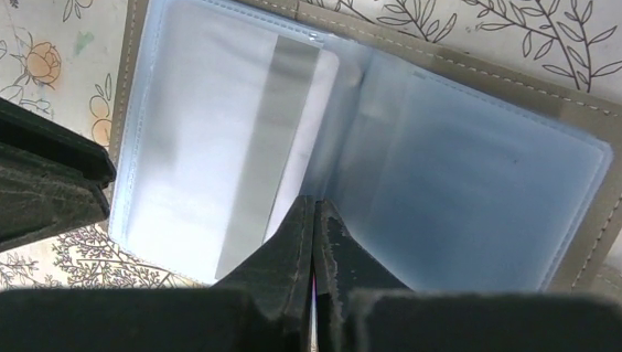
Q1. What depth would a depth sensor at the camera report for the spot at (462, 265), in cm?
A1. 12.6 cm

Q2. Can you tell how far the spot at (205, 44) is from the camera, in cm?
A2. 14.2 cm

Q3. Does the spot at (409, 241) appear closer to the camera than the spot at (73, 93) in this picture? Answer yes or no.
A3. Yes

